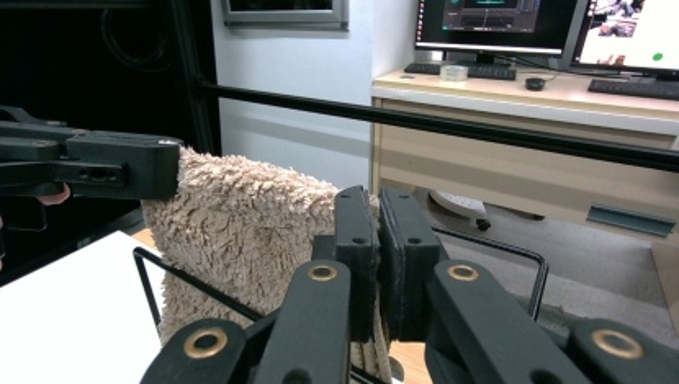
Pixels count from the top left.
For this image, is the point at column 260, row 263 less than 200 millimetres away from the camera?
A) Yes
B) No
A)
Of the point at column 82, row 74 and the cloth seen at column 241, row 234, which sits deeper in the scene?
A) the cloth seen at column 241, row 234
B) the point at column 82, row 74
B)
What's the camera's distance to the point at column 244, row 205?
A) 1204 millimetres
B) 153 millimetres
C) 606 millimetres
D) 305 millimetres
B)
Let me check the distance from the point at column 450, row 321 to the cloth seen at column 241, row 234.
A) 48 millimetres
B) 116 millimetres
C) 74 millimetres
B)
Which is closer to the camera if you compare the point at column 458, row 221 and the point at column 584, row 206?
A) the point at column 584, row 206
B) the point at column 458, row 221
A)
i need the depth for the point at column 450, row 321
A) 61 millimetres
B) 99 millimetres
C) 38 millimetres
A)
